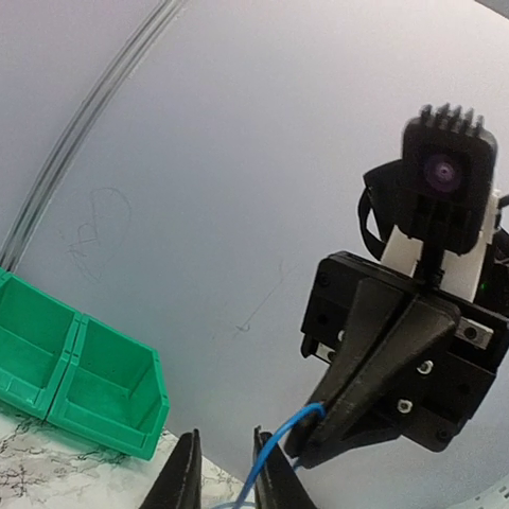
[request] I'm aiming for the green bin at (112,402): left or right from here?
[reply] Left
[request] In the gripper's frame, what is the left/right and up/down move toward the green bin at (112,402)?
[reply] 152 mm left, 270 mm down
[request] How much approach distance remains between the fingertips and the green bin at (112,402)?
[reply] 261 mm
